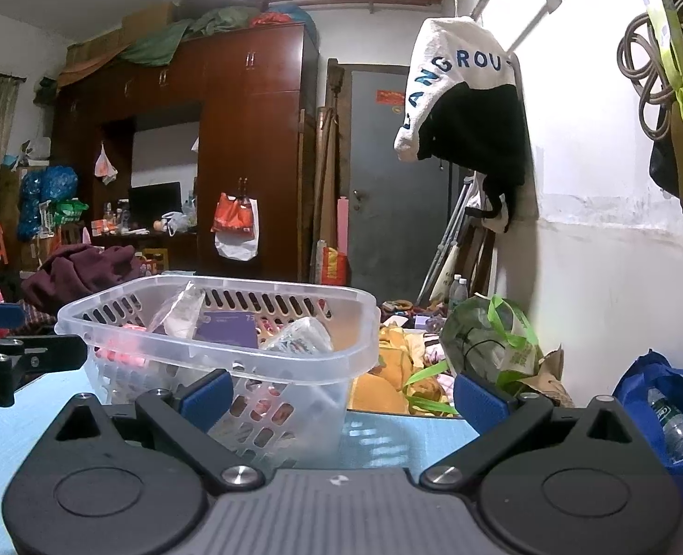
Question: How distant is the spot at (277, 19) from the blue table at (395, 439) (millimetres)?
Answer: 2769 mm.

Question: Give the depth of the spot at (415, 81) relative to the camera. I need it in millimetres.
Answer: 1015 mm.

Question: What's the difference between how far the spot at (277, 19) is and how far the spot at (165, 337) is from the camera (millimetres)?
Answer: 1838 mm.

Question: Range to the spot at (620, 254) (millimetres)?
Answer: 564 mm.

